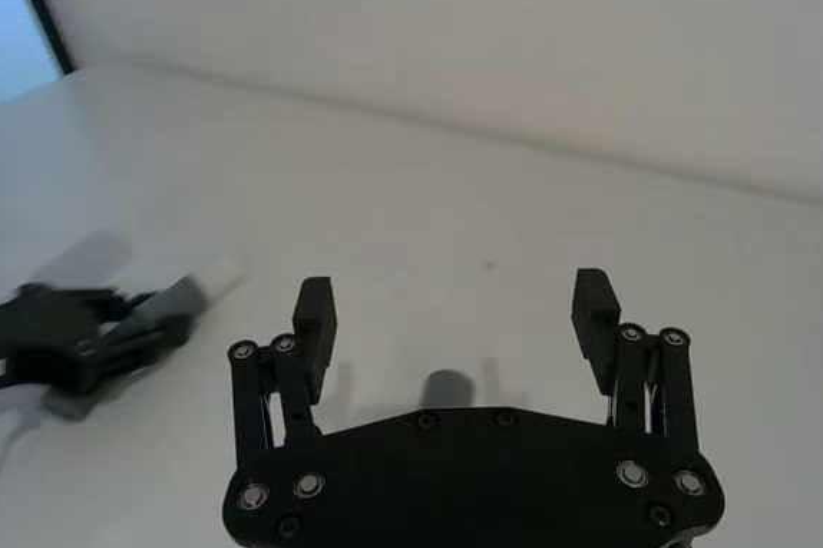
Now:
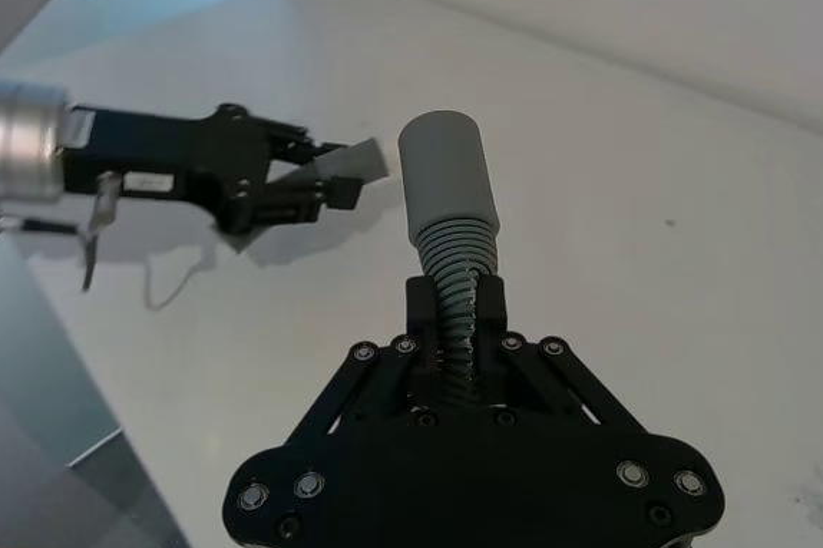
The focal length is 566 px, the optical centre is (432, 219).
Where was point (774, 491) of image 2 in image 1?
hidden
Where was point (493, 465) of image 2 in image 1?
on the gripper
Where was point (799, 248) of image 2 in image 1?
[549, 308]
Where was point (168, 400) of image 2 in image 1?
out of view
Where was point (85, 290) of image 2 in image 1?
out of view
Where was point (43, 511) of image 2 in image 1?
out of view
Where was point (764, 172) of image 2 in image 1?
[515, 249]
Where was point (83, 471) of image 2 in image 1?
out of view
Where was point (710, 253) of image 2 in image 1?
[482, 325]
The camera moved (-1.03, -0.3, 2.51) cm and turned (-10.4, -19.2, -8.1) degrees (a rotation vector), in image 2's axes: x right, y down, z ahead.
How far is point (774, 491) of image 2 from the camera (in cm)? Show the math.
Same point in image 1: hidden, so can't triangulate
Estimated depth: about 23.5 cm
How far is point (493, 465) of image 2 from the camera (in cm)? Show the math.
Same point in image 1: it moves with the camera, so can't triangulate
Estimated depth: about 10.8 cm
